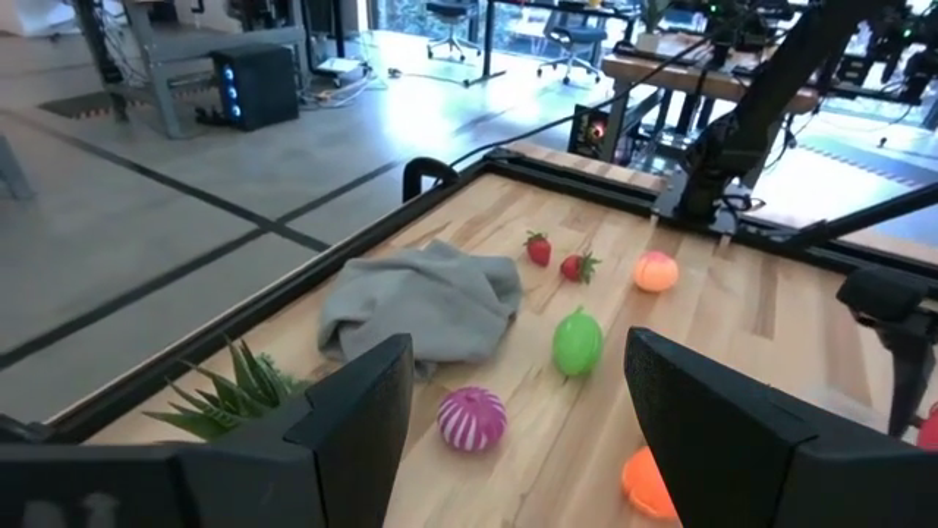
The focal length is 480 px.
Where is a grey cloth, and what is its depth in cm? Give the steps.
Position in the image: (437, 294)
Opposite edges: (332, 289), (508, 323)
Apparent span = √((508 − 332)² + (323 − 289)²) = 179 px
True span ≈ 19.1 cm
Distance = focal length × true span ÷ apparent span = 480 × 19.1 ÷ 179 = 51.2 cm
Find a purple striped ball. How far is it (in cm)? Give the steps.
Position in the image: (471, 415)
Opposite edges: (437, 419), (506, 419)
Apparent span = 506 − 437 = 69 px
True span ≈ 5.6 cm
Distance = focal length × true span ÷ apparent span = 480 × 5.6 ÷ 69 = 39.0 cm
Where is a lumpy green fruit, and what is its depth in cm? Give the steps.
Position in the image: (578, 335)
Opposite edges: (556, 366), (598, 324)
Apparent span = √((598 − 556)² + (366 − 324)²) = 59 px
True span ≈ 5.8 cm
Distance = focal length × true span ÷ apparent span = 480 × 5.8 ÷ 59 = 47.2 cm
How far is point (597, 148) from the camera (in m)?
2.54
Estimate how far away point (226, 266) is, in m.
2.00
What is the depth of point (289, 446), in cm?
5.8
